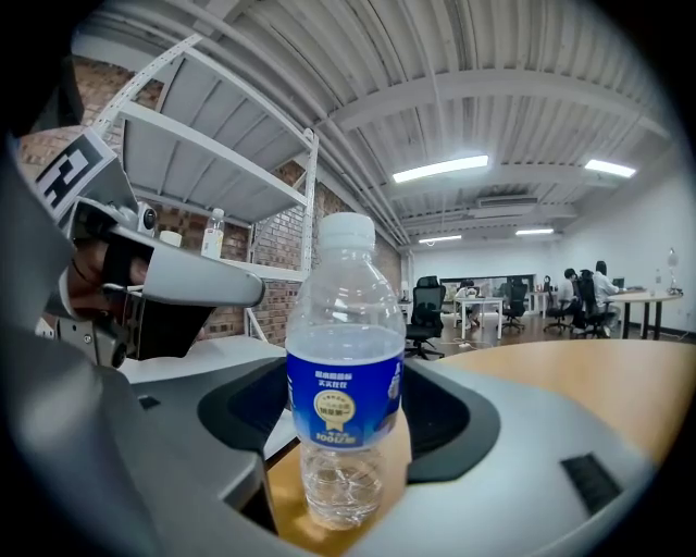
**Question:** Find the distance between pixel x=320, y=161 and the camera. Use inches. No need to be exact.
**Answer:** 69in

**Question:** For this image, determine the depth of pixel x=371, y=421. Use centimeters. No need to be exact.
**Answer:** 6cm

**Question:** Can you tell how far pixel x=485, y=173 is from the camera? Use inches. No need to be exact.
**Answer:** 70in

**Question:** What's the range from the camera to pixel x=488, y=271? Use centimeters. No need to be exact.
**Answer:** 338cm

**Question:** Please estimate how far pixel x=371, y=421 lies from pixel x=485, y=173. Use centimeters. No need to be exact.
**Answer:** 316cm

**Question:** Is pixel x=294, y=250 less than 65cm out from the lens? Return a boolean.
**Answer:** false

